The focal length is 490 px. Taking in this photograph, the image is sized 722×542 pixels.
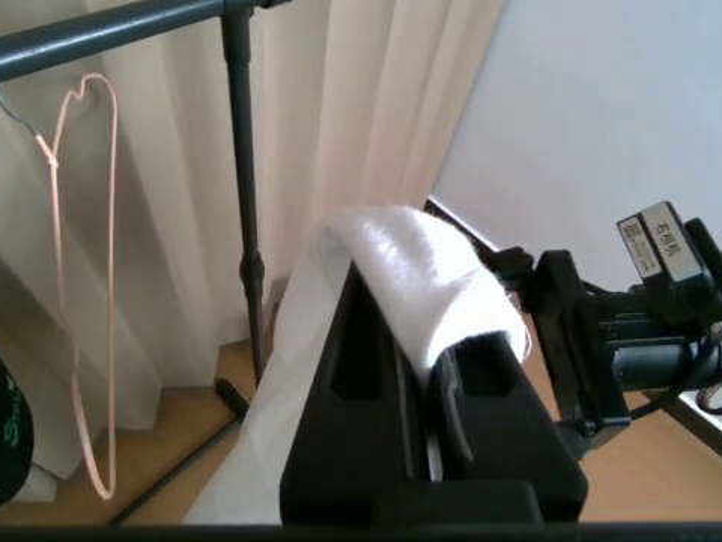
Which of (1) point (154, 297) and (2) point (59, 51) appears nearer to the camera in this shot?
(2) point (59, 51)

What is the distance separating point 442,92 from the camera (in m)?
1.319

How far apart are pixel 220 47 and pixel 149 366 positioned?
0.794 m

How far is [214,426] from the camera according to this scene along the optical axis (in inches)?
51.74

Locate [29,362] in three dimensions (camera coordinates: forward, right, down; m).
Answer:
(0.869, -0.588, 0.161)

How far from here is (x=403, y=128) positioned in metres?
1.290

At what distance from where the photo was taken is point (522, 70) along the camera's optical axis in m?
1.284

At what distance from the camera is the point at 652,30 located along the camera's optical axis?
103.5 cm

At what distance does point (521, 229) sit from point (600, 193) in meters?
0.301

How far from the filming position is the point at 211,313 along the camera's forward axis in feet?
4.214

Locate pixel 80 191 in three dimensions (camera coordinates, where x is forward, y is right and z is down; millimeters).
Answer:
(717, -410, -116)

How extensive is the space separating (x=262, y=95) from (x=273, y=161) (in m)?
0.183

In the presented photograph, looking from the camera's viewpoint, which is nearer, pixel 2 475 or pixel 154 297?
pixel 2 475

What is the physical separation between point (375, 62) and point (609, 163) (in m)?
0.681

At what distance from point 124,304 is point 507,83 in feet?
3.622

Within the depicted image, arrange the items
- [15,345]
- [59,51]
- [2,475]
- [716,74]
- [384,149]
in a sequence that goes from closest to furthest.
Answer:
[59,51]
[2,475]
[15,345]
[716,74]
[384,149]

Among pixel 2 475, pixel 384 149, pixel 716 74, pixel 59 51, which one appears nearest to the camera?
pixel 59 51

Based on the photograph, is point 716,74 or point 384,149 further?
point 384,149

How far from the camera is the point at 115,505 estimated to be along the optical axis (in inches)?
45.66

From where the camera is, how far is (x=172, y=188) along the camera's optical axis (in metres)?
0.790

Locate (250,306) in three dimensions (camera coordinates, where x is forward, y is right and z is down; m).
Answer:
(0.756, -0.170, 0.054)

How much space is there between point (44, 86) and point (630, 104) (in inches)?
45.97

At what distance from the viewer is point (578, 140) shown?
1283 mm
